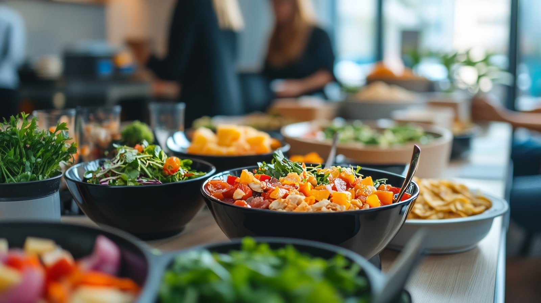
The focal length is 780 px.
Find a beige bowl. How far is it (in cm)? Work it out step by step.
Position in the image: (375, 153)
Opposite edges: (284, 138), (448, 154)
Size in pixels = √((448 - 284)² + (154 - 138)²) = 165 px
Actual size ≈ 32.1 cm
Depth = focal length · actual size / size in pixels = 780 · 32.1 / 165 = 151.7 cm
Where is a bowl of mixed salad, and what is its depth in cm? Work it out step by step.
Position in the image: (310, 203)
Opposite edges: (203, 193), (409, 209)
Size in pixels = √((409 - 203)² + (209 - 193)²) = 207 px
Actual size ≈ 25.1 cm
Depth = focal length · actual size / size in pixels = 780 · 25.1 / 207 = 94.6 cm
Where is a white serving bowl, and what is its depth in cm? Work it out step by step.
Position in the image: (451, 230)
Opposite edges: (386, 247), (508, 209)
Size in pixels = √((508 - 386)² + (247 - 209)²) = 128 px
Actual size ≈ 17.4 cm
Depth = focal length · actual size / size in pixels = 780 · 17.4 / 128 = 106.0 cm
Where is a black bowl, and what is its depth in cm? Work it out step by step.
Position in the image: (318, 224)
Opposite edges: (212, 215), (402, 221)
Size in pixels = √((402 - 212)² + (221 - 215)²) = 190 px
Actual size ≈ 22.3 cm
Depth = focal length · actual size / size in pixels = 780 · 22.3 / 190 = 91.5 cm
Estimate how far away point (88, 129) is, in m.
1.324
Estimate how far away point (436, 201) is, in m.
1.143
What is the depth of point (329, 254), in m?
0.790
